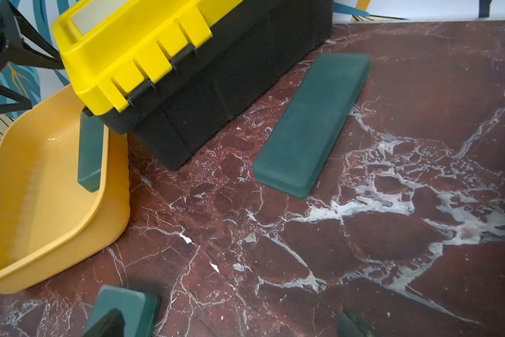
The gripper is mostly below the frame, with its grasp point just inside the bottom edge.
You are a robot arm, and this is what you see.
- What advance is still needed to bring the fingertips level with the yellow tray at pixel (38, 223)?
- ~26.3 centimeters.
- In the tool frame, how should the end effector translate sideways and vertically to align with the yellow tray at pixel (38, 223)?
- Left: 32.6 centimeters, down: 13.8 centimeters.
